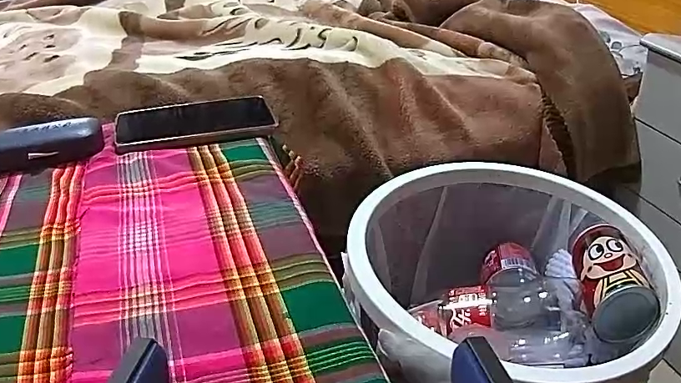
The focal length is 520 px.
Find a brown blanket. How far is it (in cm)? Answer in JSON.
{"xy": [386, 68], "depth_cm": 77.2}
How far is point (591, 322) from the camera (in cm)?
29.3
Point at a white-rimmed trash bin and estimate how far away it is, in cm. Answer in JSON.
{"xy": [419, 237], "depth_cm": 42.4}
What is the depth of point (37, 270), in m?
0.306
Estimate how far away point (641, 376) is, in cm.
23.1
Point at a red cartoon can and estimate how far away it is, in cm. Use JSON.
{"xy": [622, 309], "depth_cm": 27.9}
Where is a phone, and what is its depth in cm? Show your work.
Pixel: (210, 120)
Edge pixels: (114, 134), (272, 114)
Size in the image = √((272 - 114)² + (134 - 114)²) = 159 px
Actual size ≈ 15.5 cm
Distance from the camera = focal length · actual size / size in the image = 520 · 15.5 / 159 = 50.7 cm
